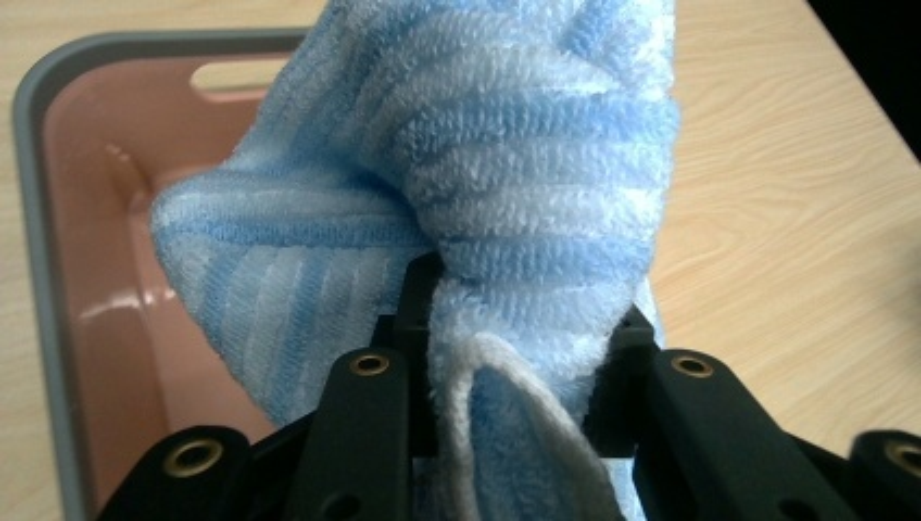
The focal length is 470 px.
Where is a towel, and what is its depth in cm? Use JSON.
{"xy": [461, 133], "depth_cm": 8.0}
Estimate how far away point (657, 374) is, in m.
0.073
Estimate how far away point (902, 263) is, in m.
0.445
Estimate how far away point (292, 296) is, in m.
0.095
